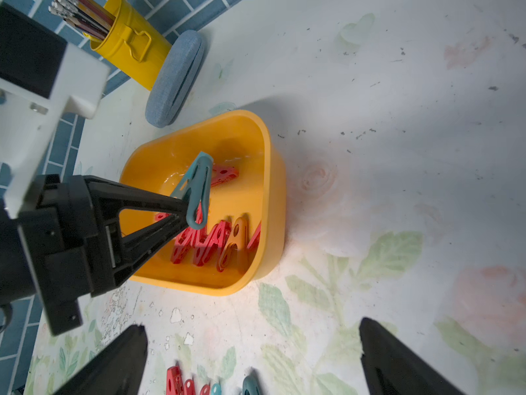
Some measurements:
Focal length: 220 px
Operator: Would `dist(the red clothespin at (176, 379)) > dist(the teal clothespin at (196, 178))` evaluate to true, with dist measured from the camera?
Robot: Yes.
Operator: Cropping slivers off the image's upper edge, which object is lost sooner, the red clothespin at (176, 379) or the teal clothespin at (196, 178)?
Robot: The teal clothespin.
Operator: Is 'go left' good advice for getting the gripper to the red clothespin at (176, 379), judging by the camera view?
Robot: Yes.
